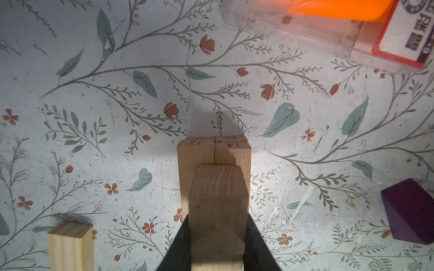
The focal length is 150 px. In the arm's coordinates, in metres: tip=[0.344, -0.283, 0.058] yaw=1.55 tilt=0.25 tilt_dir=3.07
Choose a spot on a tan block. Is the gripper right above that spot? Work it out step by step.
Tan block: pixel (218, 199)
Going straight down, the gripper lands at: (216, 224)
Error right in the image ≈ 0.000 m
Error up in the image ≈ 0.027 m
Image right, in the arm's axes = (cos(yaw), sin(yaw)) = (cos(1.55), sin(1.55)) = (0.021, 1.000)
Image up, in the arm's axes = (-sin(yaw), cos(yaw)) = (-1.000, 0.021)
Move = error right * image right + error up * image up = 0.000 * (0.021, 1.000) + 0.027 * (-1.000, 0.021) = (-0.027, 0.001) m
Target = tip + move = (0.344, -0.283) + (-0.027, 0.001) = (0.317, -0.282) m
Distance to move = sqrt((-0.027)^2 + 0.001^2) = 0.027 m
Lined up (within 0.02 m)? 0.027 >= 0.02, so no
